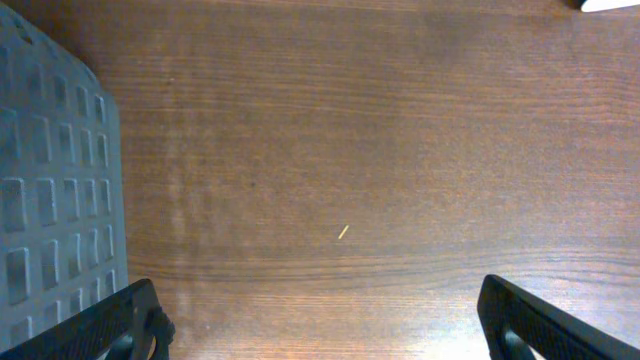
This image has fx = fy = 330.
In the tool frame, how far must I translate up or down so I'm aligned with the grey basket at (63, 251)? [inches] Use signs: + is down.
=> 2.6
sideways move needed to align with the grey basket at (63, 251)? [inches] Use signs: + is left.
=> 6.8
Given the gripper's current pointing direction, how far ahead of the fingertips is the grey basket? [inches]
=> 4.0
